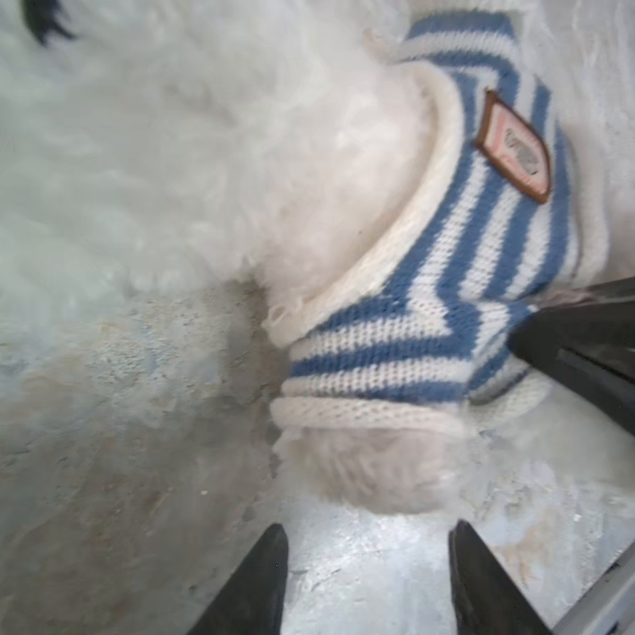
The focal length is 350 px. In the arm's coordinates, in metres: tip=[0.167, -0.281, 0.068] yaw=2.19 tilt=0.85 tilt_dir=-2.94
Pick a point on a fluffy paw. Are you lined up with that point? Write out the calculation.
Fluffy paw: at (372, 473)
Spot straight below the gripper: (300, 511)
Offset right in the image ~ -0.001 m
Offset up in the image ~ 0.016 m
Image right, in the arm's axes = (cos(yaw), sin(yaw)) = (cos(2.19), sin(2.19)) = (-0.580, 0.814)
Image up, in the arm's axes = (-sin(yaw), cos(yaw)) = (-0.814, -0.580)
Move = offset right * image right + offset up * image up = -0.001 * (-0.580, 0.814) + 0.016 * (-0.814, -0.580) = (-0.012, -0.010) m
Goal = tip + move = (0.167, -0.281) + (-0.012, -0.010) = (0.155, -0.291) m
Length of the move = sqrt((-0.012)**2 + (-0.010)**2) = 0.016 m
Lined up (within 0.02 m)? 0.016 < 0.02, so yes
